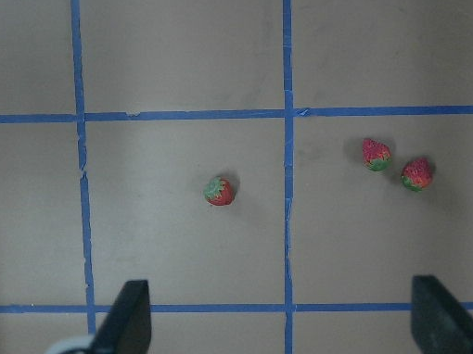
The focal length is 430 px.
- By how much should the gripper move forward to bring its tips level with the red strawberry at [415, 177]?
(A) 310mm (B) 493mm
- A
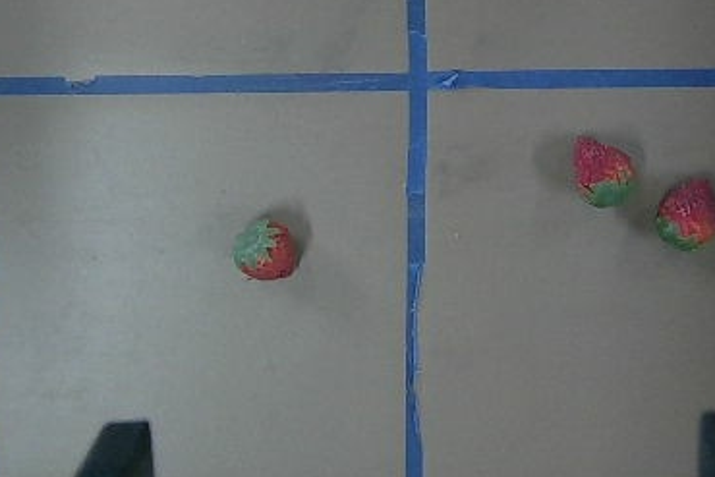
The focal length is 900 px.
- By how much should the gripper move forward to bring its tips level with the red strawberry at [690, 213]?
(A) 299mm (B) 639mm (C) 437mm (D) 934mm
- A
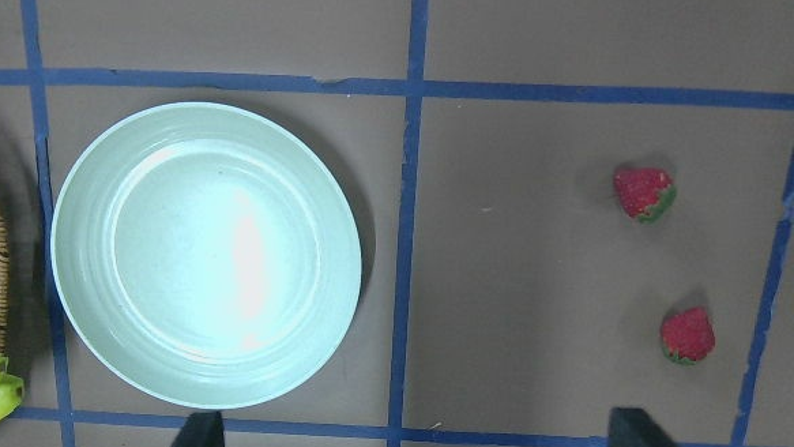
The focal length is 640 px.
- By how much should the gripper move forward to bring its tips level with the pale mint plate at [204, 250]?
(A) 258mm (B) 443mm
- A
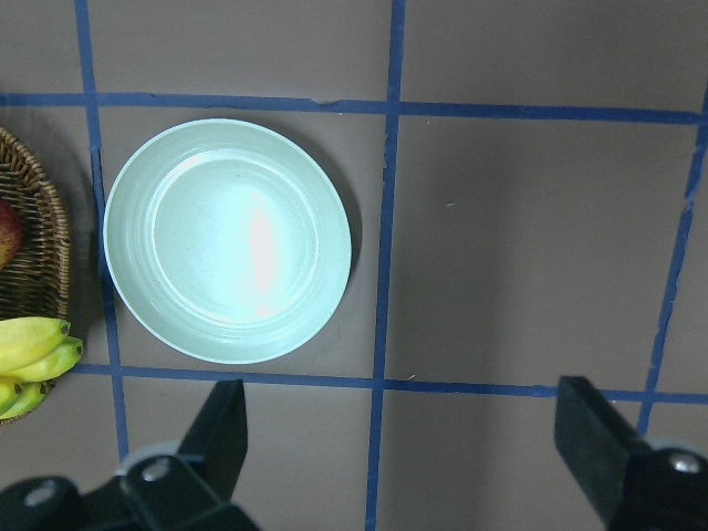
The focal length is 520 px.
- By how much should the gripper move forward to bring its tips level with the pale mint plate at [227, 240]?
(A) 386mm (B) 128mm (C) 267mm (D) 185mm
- C
